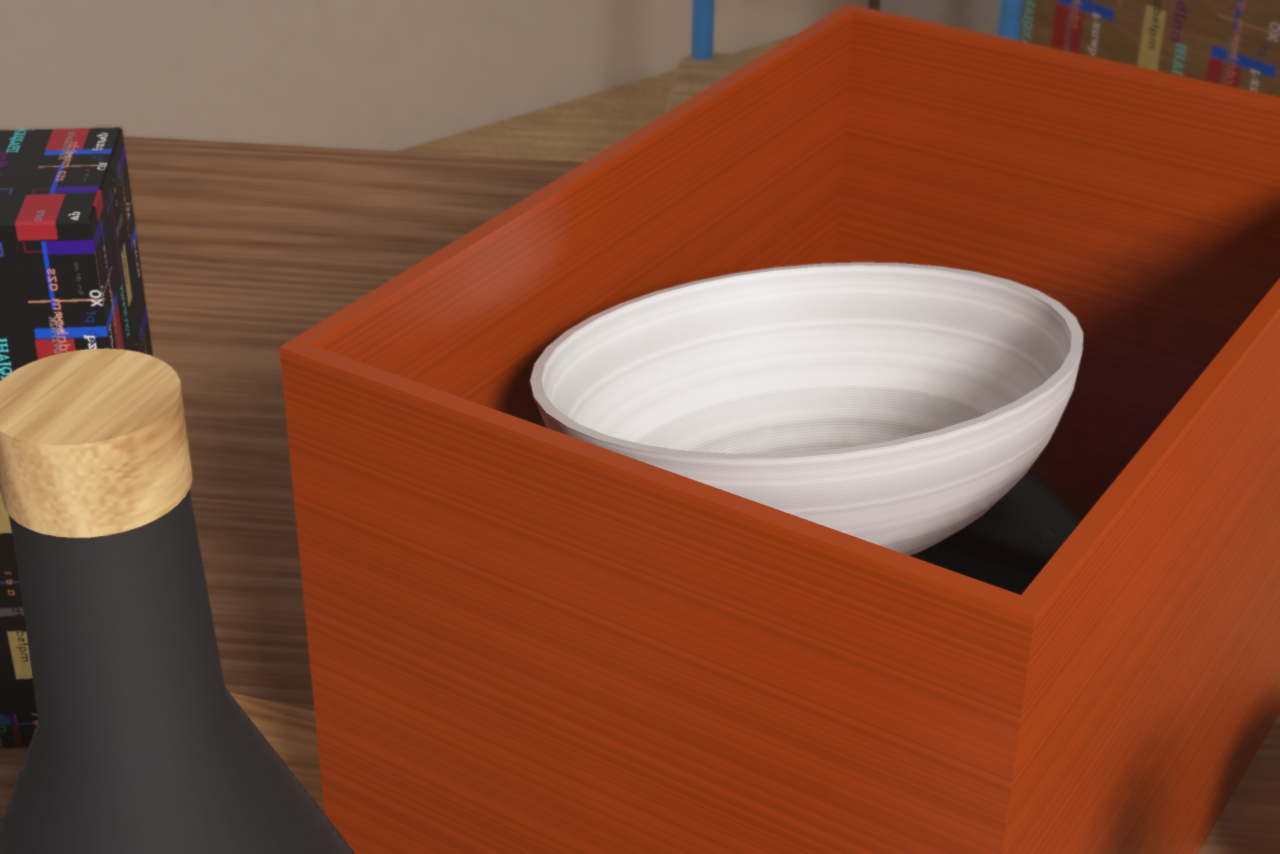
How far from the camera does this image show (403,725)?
1.751 feet

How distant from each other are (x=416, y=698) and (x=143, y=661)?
0.203 m

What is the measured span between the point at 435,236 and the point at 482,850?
0.555 metres

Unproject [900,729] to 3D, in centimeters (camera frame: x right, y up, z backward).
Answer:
(5.7, -6.6, -43.5)

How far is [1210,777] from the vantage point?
2.083 feet

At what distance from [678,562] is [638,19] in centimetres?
327.3

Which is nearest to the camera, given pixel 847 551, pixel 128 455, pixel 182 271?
pixel 128 455

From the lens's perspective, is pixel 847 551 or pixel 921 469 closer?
pixel 847 551

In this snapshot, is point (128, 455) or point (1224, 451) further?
point (1224, 451)

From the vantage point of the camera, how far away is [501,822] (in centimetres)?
52.9

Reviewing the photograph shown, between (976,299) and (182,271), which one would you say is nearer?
(976,299)

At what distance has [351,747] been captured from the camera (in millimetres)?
551

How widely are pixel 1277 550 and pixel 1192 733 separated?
7.0 cm

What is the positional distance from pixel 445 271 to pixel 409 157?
0.613 m

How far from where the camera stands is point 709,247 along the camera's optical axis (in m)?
0.662

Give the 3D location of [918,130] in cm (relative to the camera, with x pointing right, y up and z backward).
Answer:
(9.9, 10.5, -71.0)

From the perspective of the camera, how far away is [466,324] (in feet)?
1.810

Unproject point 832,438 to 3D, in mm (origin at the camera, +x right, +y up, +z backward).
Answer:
(57, -3, -595)

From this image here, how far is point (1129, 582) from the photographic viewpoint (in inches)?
18.21

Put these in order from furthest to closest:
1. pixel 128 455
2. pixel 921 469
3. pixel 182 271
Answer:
pixel 182 271 → pixel 921 469 → pixel 128 455

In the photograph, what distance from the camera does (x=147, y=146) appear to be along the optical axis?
1143 millimetres

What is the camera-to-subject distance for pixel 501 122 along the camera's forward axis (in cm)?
351.9

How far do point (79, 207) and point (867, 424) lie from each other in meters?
0.246
